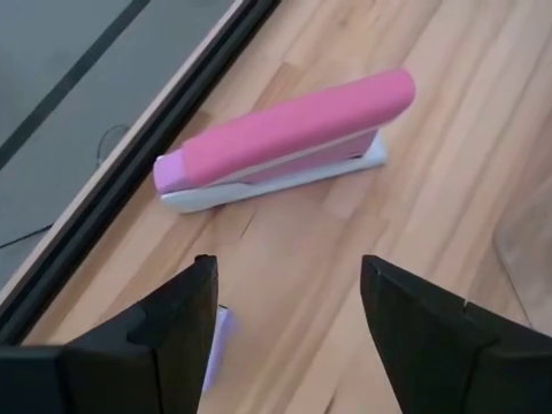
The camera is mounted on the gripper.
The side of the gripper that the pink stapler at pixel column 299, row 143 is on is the right.
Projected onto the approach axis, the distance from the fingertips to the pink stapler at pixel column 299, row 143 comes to 129 mm.
